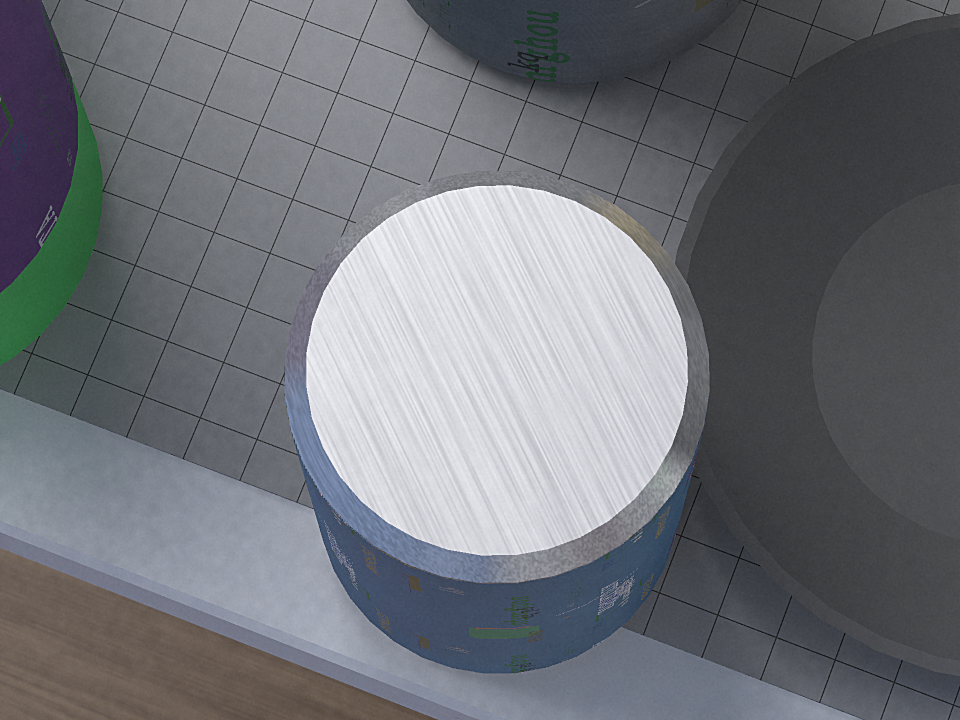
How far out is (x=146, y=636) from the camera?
1.49 metres

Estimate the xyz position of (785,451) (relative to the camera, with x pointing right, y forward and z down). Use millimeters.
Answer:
(62, 645, 19)

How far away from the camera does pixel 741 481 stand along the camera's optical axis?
2.082 ft

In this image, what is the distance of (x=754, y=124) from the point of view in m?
0.65

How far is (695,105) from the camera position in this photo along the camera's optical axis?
0.68 m

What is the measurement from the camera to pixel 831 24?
679mm

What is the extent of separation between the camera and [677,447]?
0.54 metres

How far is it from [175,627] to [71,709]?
2.42 inches

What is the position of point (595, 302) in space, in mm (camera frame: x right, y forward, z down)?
(20, 550, -10)

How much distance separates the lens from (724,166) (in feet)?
2.12

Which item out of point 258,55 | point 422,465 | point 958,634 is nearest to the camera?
point 422,465

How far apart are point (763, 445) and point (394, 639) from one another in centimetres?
8.4

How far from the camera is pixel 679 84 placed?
676mm

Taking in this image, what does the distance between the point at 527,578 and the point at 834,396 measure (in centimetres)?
13.3

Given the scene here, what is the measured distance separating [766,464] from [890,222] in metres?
0.06

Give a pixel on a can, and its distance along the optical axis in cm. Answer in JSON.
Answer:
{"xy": [497, 416], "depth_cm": 54.5}

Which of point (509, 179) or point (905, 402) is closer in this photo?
point (509, 179)

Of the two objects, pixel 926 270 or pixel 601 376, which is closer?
pixel 601 376
